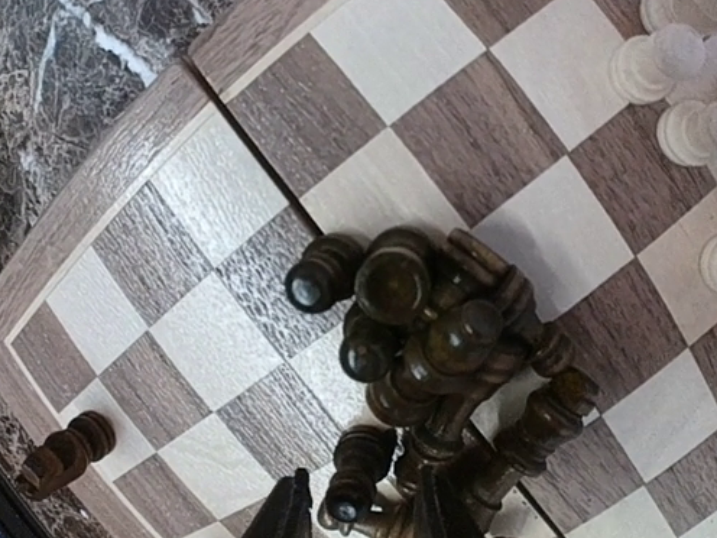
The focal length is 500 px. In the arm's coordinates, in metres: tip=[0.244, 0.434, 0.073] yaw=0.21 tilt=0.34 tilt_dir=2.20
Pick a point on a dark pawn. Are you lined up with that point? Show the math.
Dark pawn: at (318, 281)
Going straight down, the gripper lands at: (380, 429)
Gap right in the image ≈ -0.009 m
Gap up in the image ≈ 0.045 m
Image right, in the arm's axes = (cos(yaw), sin(yaw)) = (cos(0.21), sin(0.21)) = (0.978, 0.208)
Image up, in the arm's axes = (-sin(yaw), cos(yaw)) = (-0.208, 0.978)
Move = gap right * image right + gap up * image up = -0.009 * (0.978, 0.208) + 0.045 * (-0.208, 0.978) = (-0.018, 0.042) m
Goal = tip + move = (0.244, 0.434) + (-0.018, 0.042) = (0.226, 0.476) m
Length of the move = sqrt((-0.018)^2 + 0.042^2) = 0.046 m
Lined up (within 0.02 m)? 0.046 >= 0.02, so no
